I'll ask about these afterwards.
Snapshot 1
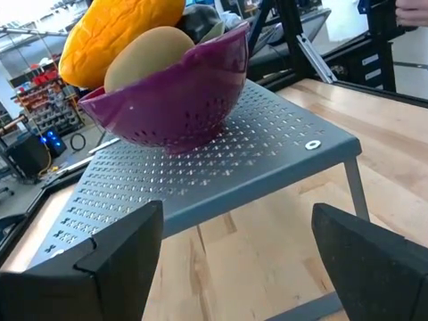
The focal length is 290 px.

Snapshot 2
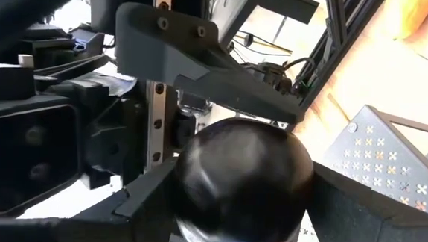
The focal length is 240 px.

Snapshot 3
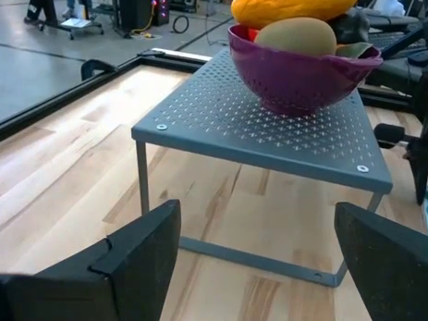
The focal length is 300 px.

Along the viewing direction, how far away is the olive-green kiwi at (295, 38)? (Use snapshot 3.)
243 millimetres
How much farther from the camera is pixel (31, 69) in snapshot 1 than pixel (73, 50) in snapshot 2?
3691 millimetres
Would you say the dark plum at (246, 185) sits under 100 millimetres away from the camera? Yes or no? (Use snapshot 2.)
yes
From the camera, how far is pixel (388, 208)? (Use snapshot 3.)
432 millimetres
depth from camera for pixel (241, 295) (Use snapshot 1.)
279 millimetres
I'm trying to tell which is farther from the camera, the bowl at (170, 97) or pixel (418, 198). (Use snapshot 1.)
pixel (418, 198)
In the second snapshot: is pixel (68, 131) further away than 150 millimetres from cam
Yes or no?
no
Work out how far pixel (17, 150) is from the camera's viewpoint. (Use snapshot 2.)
102 millimetres
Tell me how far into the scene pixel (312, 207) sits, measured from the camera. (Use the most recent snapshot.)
413 millimetres
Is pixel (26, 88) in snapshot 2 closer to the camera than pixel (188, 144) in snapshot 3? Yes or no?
yes
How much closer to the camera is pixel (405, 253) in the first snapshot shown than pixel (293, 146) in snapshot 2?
22 millimetres
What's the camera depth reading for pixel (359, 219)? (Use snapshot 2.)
65 millimetres
